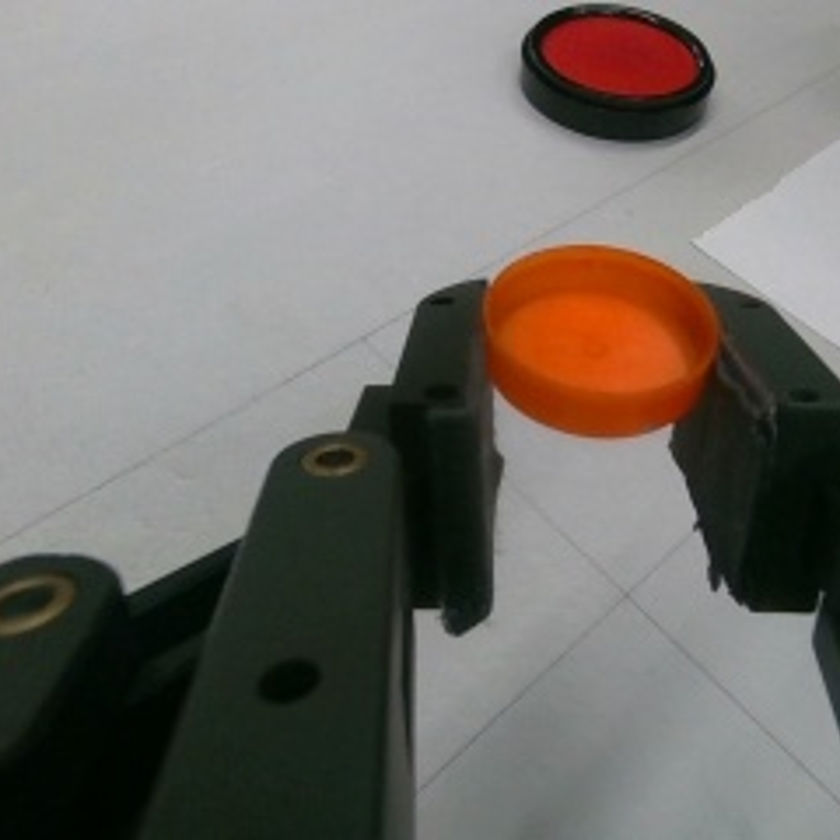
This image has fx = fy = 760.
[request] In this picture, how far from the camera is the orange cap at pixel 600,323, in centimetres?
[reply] 10.7 cm
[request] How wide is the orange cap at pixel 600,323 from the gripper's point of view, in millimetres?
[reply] 32 mm
